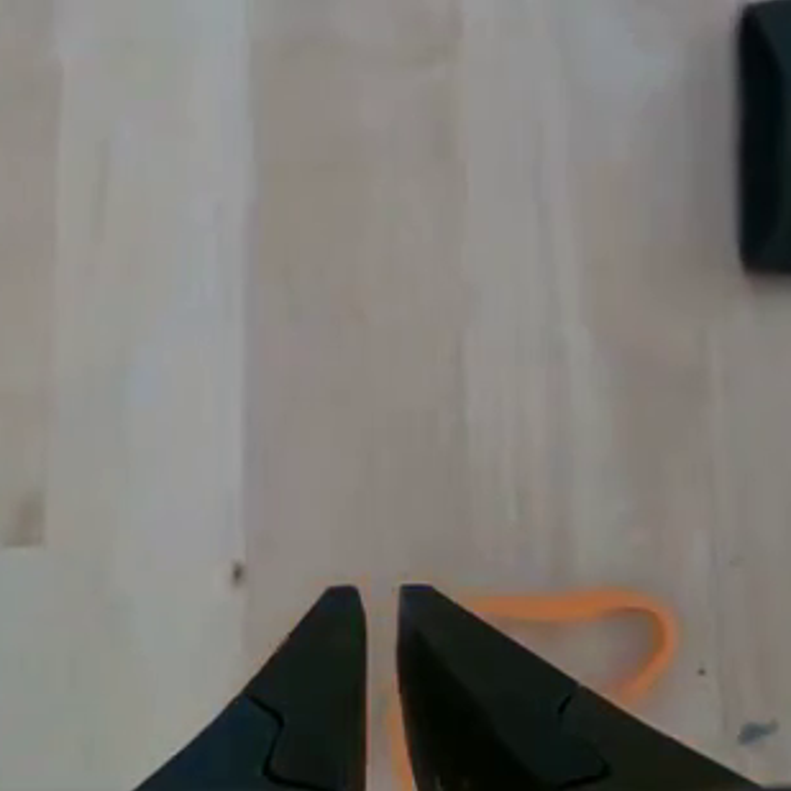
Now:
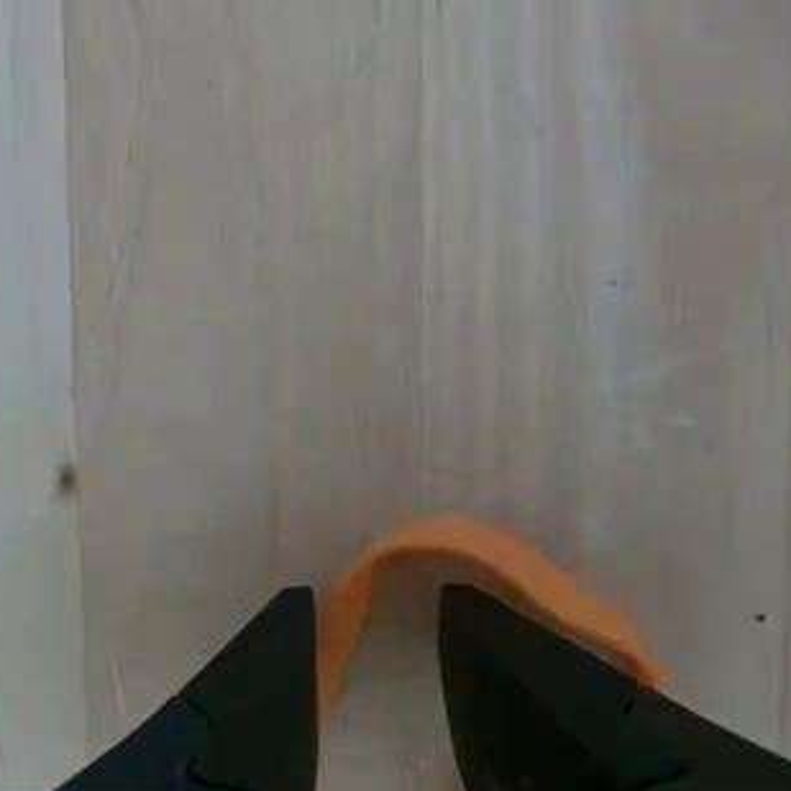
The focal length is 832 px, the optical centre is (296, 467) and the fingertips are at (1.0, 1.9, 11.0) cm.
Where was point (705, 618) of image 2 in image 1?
[664, 671]
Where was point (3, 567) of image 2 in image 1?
[194, 632]
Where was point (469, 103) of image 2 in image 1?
[495, 349]
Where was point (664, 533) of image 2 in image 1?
[632, 614]
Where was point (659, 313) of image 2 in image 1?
[621, 474]
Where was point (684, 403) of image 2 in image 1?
[639, 529]
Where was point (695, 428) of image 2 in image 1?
[646, 545]
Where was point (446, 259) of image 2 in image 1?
[483, 449]
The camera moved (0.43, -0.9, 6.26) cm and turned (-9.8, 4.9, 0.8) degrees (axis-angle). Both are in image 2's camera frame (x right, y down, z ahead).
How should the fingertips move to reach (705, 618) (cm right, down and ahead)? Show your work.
In image 1: (664, 671)
Lens distortion: small
Corrected for the turn = (664, 671) rotated by (9.8, -4.9, -0.8) degrees = (575, 516)
Parallax in x = 575 - 705 = -130 px
Pixels from centre = 575 - 296 = 279 px
Depth = (focal length * move right - pixels from centre * move ahead) / parallax = (832 * 0.43 - 279 * 6.26) / (-130) = (357.76 - 1746.54) / (-130) = -1388.78 / (-130) = 10.7 cm
Right of the camera = (x - centre x) * depth / focal length = (705 - 296) * 10.7 / 832 = 5.3 cm
Down from the camera = (y - centre y) * depth / focal length = (618 - 467) * 10.7 / 832 = 1.9 cm
From the fingertips = (right, down, depth) - fingertips = (5.3, 1.9, 10.7) - (1.0, 1.9, 11.0) = (4.3, 0.0, -0.3) cm
Between the fingers? maybe
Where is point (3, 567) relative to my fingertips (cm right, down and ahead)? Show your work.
In image 1: (194, 632)
Lens distortion: small
Corrected for the turn = (194, 632) rotated by (9.8, -4.9, -0.8) degrees = (125, 491)
Parallax in x = 125 - 3 = 122 px
Pixels from centre = 125 - 296 = -171 px
Depth = (focal length * move right - pixels from centre * move ahead) / parallax = (832 * 0.43 - (-171) * 6.26) / 122 = (357.76 - (-1070.46)) / 122 = 1428.22 / 122 = 11.7 cm
Right of the camera = (x - centre x) * depth / focal length = (3 - 296) * 11.7 / 832 = -4.1 cm
Down from the camera = (y - centre y) * depth / focal length = (567 - 467) * 11.7 / 832 = 1.4 cm
From the fingertips = (right, down, depth) - fingertips = (-4.1, 1.4, 11.7) - (1.0, 1.9, 11.0) = (-5.1, -0.5, 0.7) cm
Between the fingers? no
